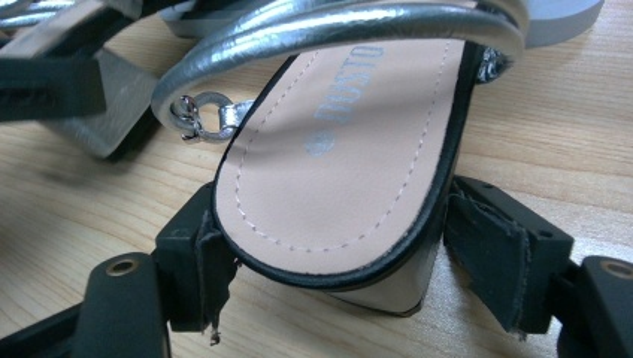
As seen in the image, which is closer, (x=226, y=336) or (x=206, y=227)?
(x=206, y=227)

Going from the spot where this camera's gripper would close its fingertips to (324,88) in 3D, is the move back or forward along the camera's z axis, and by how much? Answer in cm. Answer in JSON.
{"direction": "back", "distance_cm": 3.1}

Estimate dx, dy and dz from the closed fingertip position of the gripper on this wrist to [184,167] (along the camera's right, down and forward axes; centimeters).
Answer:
(-7.2, -1.4, 4.4)

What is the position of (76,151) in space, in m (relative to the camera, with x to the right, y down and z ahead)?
(-0.140, -0.017, 0.188)

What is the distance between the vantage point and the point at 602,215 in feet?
0.32

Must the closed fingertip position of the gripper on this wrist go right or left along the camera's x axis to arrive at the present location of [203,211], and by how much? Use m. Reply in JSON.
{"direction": "left", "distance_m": 0.035}

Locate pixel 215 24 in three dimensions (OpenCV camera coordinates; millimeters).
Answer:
(-59, -93, 193)

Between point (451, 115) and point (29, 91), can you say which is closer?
point (451, 115)

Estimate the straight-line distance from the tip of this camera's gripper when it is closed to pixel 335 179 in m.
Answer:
0.05

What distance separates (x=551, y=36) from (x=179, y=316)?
0.520 feet

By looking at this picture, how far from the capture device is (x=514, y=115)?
0.12 meters

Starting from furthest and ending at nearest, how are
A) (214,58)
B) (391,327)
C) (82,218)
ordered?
1. (82,218)
2. (391,327)
3. (214,58)

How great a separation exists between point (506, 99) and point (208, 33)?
17.0 cm

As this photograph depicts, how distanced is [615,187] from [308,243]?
0.332 ft

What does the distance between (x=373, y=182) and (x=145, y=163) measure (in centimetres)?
14.3

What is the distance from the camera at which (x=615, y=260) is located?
2.39 inches

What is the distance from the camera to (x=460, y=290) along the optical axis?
98 millimetres

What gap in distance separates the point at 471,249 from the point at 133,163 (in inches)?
6.41

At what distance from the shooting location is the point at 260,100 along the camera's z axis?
87 mm

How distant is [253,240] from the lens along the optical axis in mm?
65

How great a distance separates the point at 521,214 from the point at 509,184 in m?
0.04

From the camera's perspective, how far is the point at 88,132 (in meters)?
0.15

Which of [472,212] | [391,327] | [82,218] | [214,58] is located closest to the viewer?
[214,58]

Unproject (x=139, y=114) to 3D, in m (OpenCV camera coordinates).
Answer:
(-0.090, -0.034, 0.166)

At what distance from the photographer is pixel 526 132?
4.52 inches

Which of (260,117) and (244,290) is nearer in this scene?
(260,117)

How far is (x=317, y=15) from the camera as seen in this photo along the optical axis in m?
0.05
